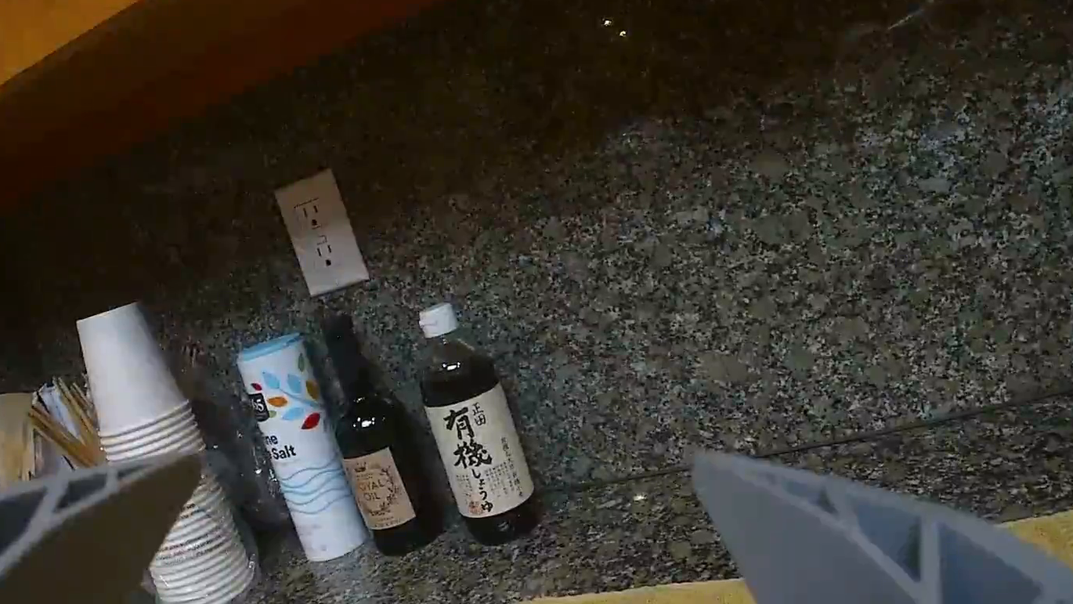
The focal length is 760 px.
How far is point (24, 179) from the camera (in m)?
0.78
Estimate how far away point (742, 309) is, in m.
0.61
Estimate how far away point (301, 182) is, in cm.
73.4
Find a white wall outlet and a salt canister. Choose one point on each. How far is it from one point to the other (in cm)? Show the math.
White wall outlet: pixel (315, 214), depth: about 73.6 cm
Salt canister: pixel (287, 403), depth: about 70.2 cm
Gap in the image plane: about 17.9 cm
Depth gap = 73.6 - 70.2 = 3.4 cm
Distance = sqrt(gap in the image plane^2 + depth gap^2) = sqrt(17.9^2 + 3.4^2) = 18.2 cm
